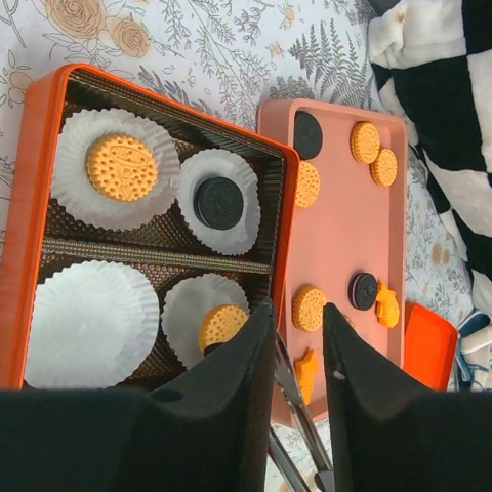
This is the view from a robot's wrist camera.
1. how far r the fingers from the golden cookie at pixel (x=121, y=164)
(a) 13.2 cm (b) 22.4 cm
(b) 22.4 cm
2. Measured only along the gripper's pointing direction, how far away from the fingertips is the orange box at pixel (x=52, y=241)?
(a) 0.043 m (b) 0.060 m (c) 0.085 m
(c) 0.085 m
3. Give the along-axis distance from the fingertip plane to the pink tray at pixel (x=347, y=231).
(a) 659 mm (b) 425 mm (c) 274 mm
(c) 274 mm
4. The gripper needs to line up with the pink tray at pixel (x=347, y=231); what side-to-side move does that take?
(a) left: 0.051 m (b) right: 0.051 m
(b) right: 0.051 m
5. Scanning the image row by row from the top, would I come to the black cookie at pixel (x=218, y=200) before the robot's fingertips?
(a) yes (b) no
(a) yes
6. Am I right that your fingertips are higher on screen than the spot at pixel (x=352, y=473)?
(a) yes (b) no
(a) yes
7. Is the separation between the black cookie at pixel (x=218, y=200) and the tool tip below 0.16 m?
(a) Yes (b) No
(b) No
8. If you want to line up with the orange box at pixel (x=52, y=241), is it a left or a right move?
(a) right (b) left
(b) left
